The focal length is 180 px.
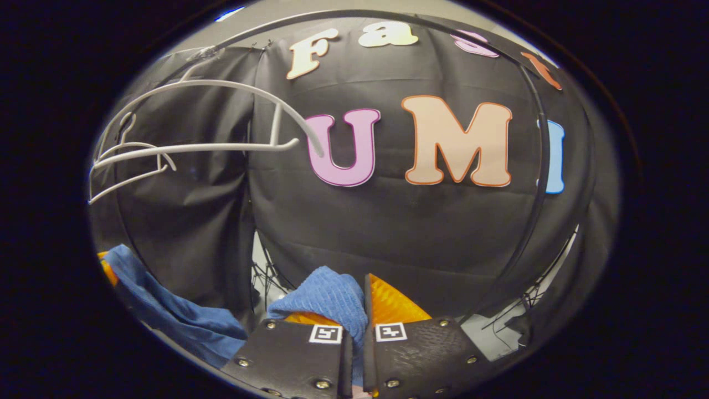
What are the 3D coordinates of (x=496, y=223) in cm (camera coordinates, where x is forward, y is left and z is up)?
(43.4, -45.1, -7.0)

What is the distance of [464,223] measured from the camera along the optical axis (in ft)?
1.561

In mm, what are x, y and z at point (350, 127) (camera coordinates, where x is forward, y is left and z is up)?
(520, 17, 278)

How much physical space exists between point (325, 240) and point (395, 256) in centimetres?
26.8

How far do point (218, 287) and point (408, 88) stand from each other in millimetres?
1141

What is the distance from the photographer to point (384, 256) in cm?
59.5

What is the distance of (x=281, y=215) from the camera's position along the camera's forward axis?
0.713 m

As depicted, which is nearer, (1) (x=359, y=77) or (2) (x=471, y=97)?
(2) (x=471, y=97)

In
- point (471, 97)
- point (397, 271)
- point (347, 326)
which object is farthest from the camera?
point (397, 271)

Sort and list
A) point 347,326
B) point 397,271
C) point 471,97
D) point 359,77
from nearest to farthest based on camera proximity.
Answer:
point 347,326, point 471,97, point 359,77, point 397,271

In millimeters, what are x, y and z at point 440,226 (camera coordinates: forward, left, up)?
(507, -264, -80)

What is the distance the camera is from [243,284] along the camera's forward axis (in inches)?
26.95

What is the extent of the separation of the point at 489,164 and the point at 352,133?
0.437m

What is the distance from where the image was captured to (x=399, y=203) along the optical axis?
0.534m

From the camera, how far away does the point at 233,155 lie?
1.970 ft

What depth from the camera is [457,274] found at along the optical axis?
0.520 metres

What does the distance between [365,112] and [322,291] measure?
546mm

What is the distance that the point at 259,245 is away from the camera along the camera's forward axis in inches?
33.57

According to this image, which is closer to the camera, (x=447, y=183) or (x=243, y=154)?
(x=447, y=183)

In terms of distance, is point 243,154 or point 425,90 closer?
point 425,90

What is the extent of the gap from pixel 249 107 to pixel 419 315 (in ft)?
3.304

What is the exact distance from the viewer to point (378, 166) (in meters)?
0.526

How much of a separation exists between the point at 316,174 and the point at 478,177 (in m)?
0.529
